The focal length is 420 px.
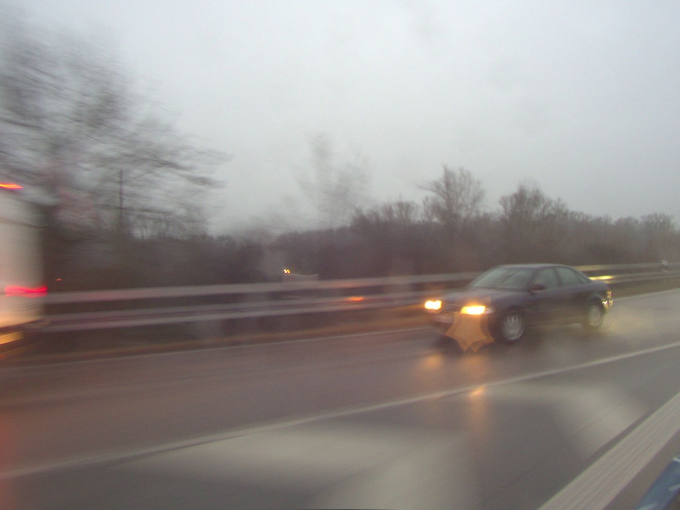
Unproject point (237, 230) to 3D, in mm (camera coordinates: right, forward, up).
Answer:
(-3445, 14229, 791)

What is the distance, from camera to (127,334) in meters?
12.1

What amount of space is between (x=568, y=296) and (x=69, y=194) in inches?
676

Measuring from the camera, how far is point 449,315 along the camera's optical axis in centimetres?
792

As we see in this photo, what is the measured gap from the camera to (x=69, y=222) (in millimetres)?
16190

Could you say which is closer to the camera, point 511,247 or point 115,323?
point 115,323

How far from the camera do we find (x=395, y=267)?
50.9ft

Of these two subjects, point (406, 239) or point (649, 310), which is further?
point (406, 239)

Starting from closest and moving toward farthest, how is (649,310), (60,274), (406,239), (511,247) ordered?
(649,310), (60,274), (406,239), (511,247)

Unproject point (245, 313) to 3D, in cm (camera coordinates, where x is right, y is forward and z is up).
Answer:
(-209, 942, -124)

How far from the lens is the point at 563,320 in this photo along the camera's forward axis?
26.5 feet

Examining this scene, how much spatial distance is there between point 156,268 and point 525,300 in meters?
10.6

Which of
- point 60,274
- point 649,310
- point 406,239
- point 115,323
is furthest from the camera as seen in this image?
point 406,239

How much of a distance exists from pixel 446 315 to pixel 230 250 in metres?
7.96

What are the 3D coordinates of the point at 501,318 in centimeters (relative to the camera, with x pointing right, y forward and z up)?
(283, 735, -108)

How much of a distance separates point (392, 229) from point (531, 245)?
1117cm

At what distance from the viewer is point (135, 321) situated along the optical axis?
872cm

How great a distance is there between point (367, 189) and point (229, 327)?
12.4 metres

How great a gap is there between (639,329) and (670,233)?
208ft

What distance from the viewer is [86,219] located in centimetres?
1705

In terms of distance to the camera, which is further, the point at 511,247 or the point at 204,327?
the point at 511,247

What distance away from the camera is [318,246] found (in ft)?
48.0

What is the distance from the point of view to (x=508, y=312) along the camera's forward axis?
7479 mm
